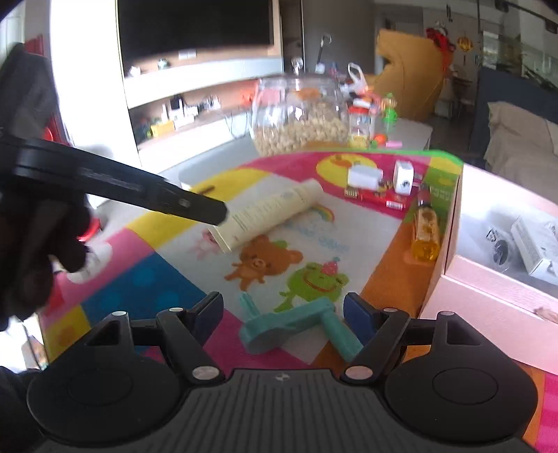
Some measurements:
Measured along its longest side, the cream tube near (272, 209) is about 13.2 centimetres.
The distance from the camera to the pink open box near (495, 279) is 11.8 centimetres.
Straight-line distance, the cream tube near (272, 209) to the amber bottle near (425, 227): 15.7 centimetres.
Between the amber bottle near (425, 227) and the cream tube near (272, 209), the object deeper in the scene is the cream tube.
